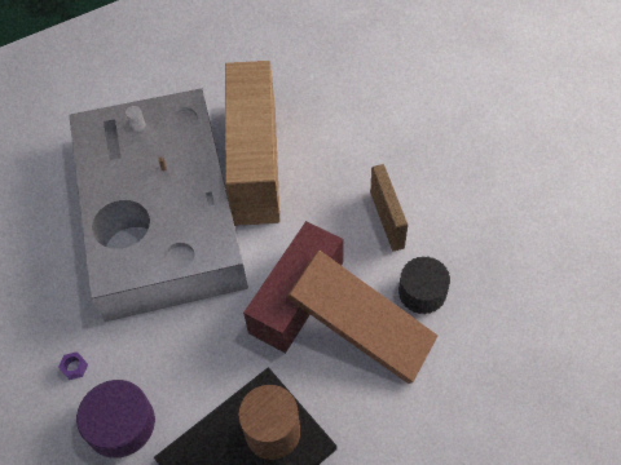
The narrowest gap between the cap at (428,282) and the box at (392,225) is 21 mm.
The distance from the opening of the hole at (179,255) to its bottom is 5 mm.
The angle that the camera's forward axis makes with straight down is 31 deg.
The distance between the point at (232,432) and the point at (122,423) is 71 mm.
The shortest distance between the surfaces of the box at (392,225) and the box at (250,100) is 72 mm.
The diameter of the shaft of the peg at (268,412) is 36 mm.
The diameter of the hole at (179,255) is 21 mm.
